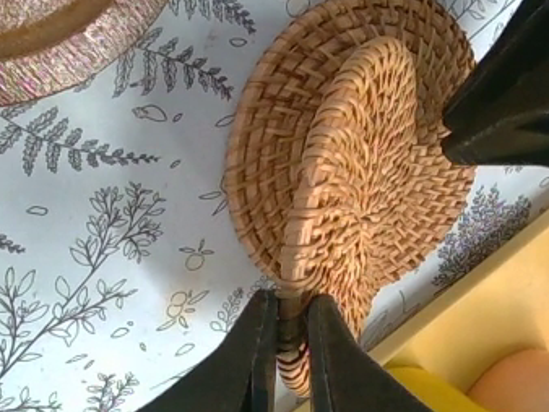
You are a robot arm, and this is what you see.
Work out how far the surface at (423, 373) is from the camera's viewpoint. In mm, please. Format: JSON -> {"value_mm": 249}
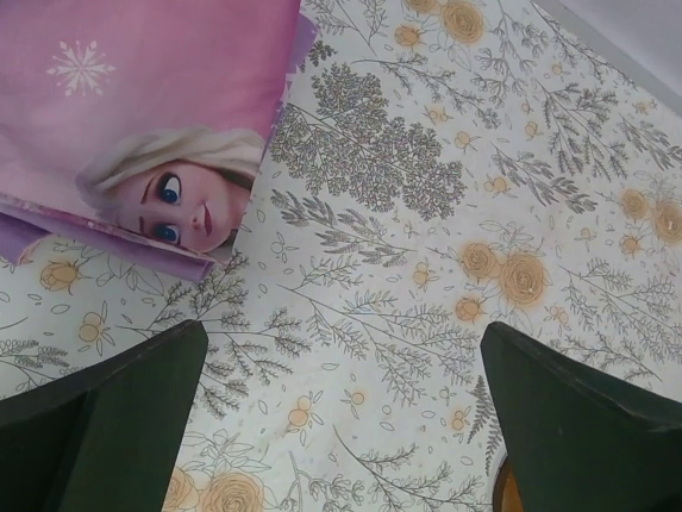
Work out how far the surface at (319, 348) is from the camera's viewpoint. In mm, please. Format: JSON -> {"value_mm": 309}
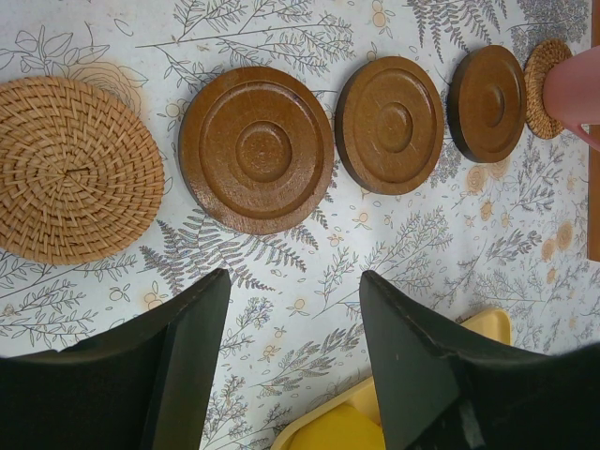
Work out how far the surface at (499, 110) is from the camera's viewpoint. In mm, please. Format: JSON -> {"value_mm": 359}
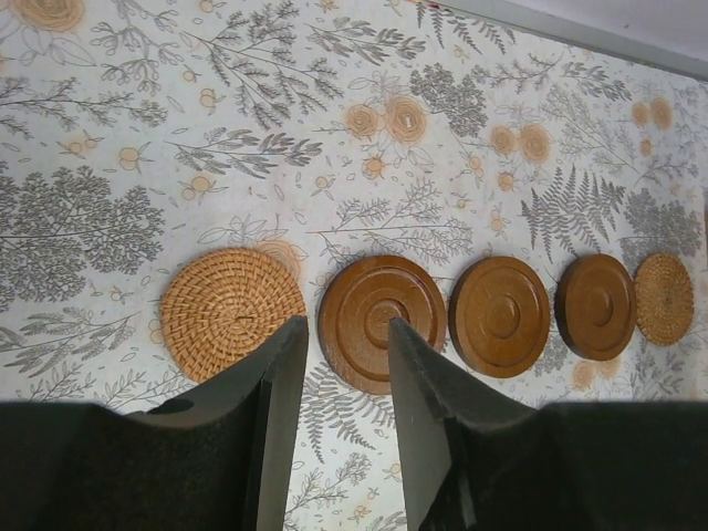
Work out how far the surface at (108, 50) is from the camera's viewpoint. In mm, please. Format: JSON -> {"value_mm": 278}
